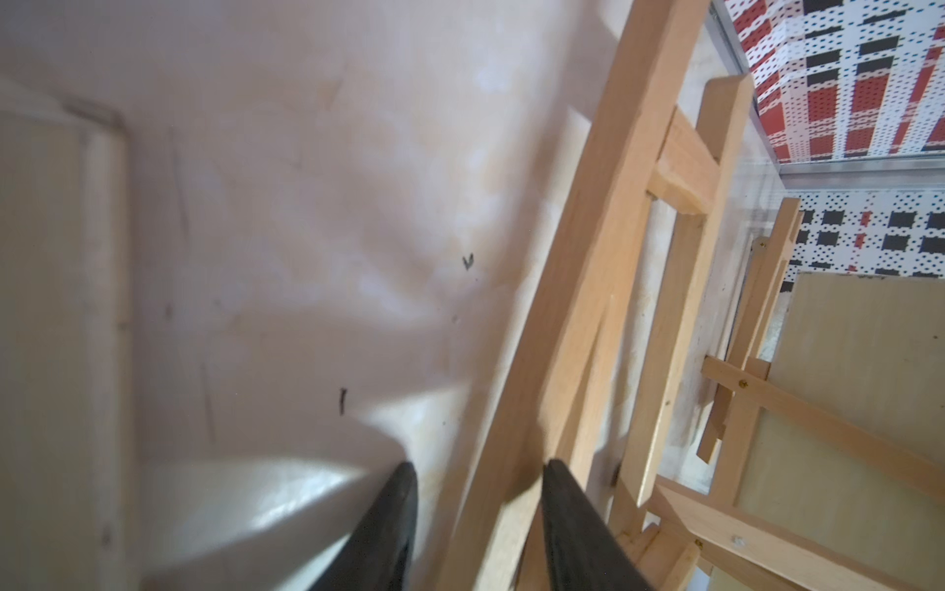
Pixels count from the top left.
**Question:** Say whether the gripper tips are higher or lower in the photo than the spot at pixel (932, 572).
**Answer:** higher

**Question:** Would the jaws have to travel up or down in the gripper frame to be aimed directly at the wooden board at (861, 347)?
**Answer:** down

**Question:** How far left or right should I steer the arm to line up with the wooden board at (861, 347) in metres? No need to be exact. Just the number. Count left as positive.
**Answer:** -0.29

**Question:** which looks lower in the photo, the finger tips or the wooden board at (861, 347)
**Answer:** the finger tips

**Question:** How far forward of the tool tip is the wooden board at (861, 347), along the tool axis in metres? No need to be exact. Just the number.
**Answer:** 0.14

